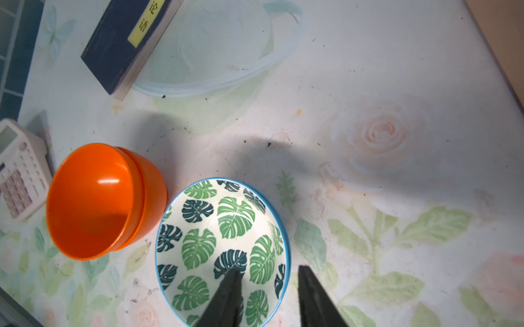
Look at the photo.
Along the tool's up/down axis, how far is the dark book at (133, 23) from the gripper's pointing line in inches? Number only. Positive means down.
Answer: -6
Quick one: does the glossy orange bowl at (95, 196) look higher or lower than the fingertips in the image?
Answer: higher
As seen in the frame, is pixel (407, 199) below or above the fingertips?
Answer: above
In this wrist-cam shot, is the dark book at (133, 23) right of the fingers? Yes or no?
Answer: no
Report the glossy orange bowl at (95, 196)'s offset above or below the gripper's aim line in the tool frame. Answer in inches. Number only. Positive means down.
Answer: 2
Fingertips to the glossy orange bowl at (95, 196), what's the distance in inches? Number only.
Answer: 10
